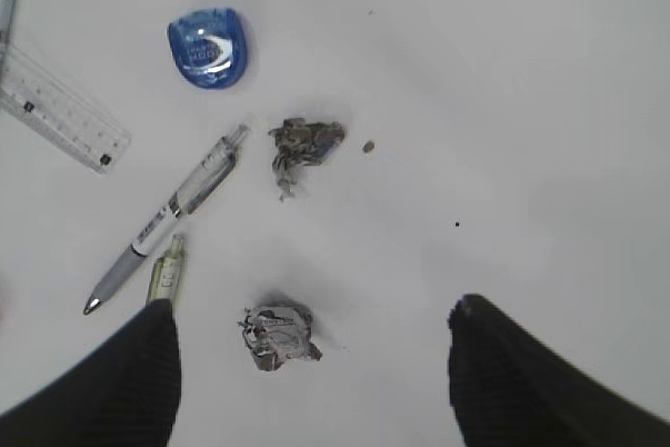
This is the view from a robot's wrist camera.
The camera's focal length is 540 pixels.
<question>If you want to line up with the blue pencil sharpener located at 207,38, is it a left or a right move?</question>
<answer>left</answer>
<question>Give the along-axis distance from the fingertip plane to the tiny scrap located at 303,143. Give it in centimeters.</question>
<answer>16.7 cm</answer>
<question>How far forward must the end effector still travel before its fingertips come level with the blue pencil sharpener located at 207,38 (centimeters)?</question>
<answer>18.8 cm</answer>
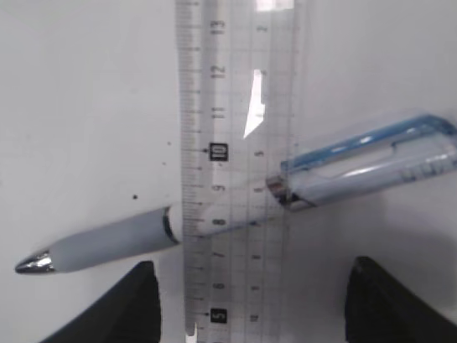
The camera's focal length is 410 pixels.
<question>Give the along-axis distance from the fingertip plane to the ruler located at 236,44. Give it in centimeters.</question>
<answer>2.1 cm</answer>
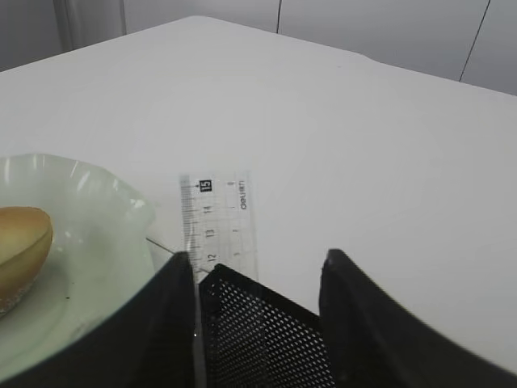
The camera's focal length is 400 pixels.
<question>Give the along-axis distance from the fingertip plane to the ruler located at 216,200. Give it in centimeters.</question>
<answer>3.9 cm</answer>
